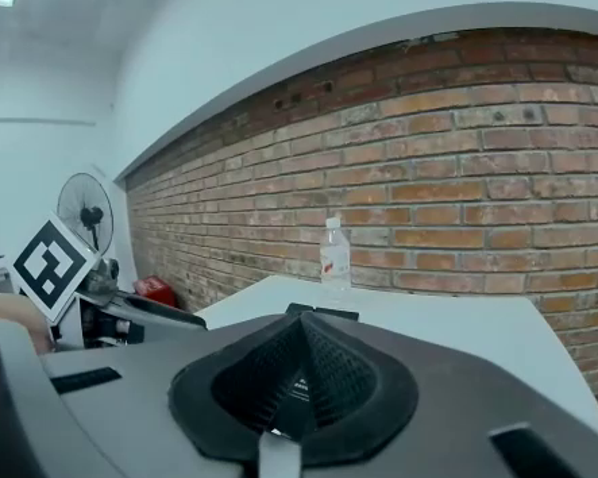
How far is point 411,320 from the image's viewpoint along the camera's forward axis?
0.413 metres

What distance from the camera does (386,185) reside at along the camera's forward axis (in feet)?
1.670

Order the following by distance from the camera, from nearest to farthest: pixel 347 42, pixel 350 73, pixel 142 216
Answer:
pixel 347 42
pixel 350 73
pixel 142 216

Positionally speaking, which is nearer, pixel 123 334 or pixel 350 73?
pixel 123 334

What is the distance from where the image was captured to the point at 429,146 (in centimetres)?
42.7

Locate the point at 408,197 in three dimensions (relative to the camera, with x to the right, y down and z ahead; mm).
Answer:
(285, -102, 485)

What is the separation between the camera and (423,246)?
487mm

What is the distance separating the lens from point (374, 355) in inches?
2.77

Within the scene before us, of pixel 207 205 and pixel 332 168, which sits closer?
pixel 332 168

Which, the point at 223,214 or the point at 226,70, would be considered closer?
the point at 226,70

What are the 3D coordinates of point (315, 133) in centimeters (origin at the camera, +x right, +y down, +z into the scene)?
(5.2, -33.3, 58.9)

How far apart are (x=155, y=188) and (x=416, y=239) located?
1697 millimetres

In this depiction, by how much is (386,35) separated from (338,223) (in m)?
0.496

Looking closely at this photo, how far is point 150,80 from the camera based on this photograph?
3.144 feet

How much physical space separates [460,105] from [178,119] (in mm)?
1079

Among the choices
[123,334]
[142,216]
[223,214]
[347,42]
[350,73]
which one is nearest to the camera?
[123,334]

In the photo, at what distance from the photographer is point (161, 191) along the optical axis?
51.03 inches

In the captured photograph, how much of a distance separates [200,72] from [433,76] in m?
0.866

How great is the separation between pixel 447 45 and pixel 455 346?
0.707m

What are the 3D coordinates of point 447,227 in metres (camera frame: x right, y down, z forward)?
(0.372, -0.021, 0.446)

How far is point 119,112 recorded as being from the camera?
1.508 m

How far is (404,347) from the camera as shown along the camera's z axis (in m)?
0.075

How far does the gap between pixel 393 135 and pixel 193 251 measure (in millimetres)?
1149
